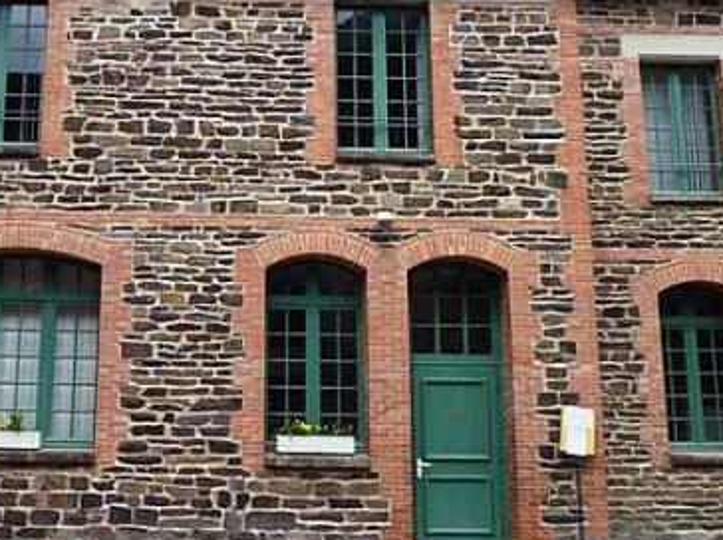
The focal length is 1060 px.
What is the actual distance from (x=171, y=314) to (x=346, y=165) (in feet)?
7.51

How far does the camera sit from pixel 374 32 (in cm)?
1114

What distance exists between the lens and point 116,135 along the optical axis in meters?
10.4

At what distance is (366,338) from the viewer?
10520mm

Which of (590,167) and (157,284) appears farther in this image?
(590,167)

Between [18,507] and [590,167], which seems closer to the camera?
[18,507]

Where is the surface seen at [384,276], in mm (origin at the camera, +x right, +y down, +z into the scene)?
(211, 61, 10530)

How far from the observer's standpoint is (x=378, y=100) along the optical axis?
11.0 meters

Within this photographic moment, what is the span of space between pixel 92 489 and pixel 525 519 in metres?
4.05

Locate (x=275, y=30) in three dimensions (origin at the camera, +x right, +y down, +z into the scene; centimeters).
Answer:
(-88, -247, 1082)

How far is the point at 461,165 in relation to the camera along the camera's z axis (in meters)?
10.8

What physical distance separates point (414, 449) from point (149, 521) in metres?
2.61

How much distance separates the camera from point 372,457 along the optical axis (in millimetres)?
10270

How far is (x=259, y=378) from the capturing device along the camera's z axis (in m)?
10.2

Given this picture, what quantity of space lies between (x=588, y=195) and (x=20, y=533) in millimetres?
6738

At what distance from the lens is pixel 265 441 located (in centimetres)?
1020

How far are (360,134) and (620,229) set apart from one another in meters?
3.14

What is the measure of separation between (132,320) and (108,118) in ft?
6.77

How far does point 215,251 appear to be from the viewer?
10.3 m

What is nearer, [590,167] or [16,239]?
[16,239]

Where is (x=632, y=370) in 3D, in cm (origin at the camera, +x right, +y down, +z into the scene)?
(282, 103, 1180)
